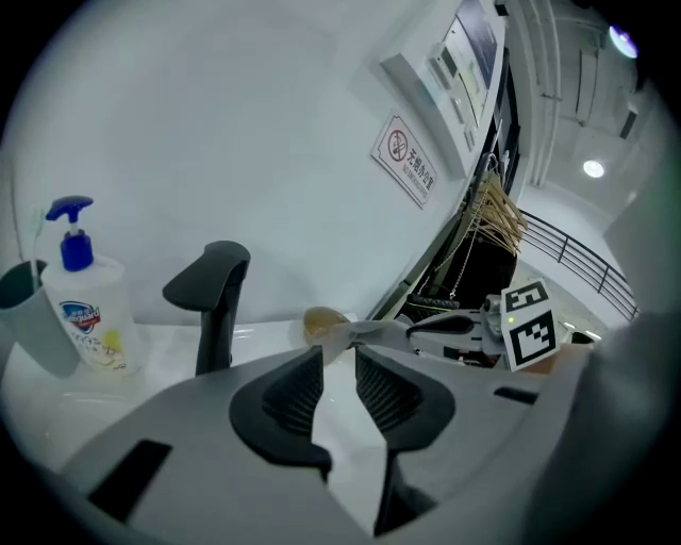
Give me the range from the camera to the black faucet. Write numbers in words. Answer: Seven centimetres
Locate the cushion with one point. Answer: Not in view
